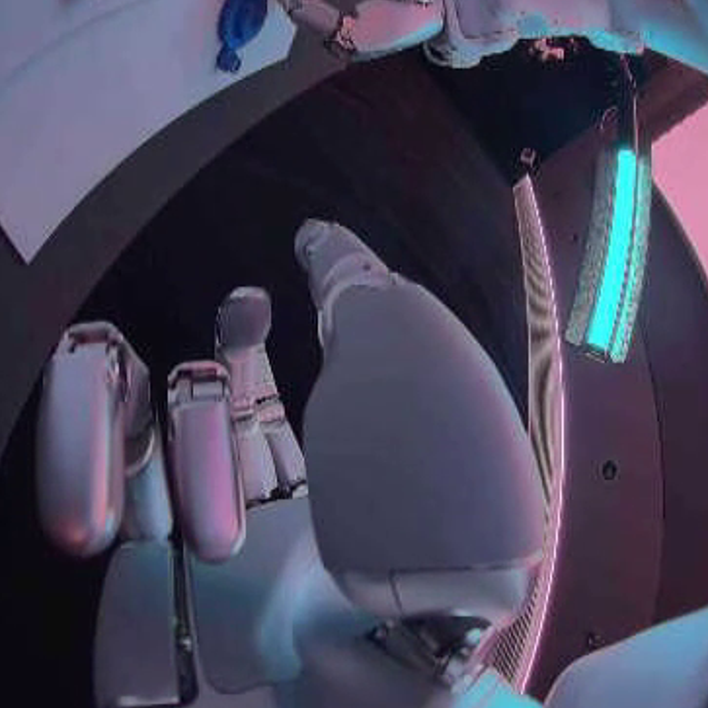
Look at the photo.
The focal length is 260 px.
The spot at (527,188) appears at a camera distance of 231.1 centimeters.
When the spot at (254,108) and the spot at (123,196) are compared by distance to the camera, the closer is the spot at (123,196).
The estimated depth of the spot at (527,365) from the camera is 182.5 centimeters.
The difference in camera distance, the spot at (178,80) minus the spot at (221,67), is -3.2 centimeters.
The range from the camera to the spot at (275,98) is 37.0 centimeters.
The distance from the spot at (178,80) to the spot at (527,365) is 227.5 centimeters.
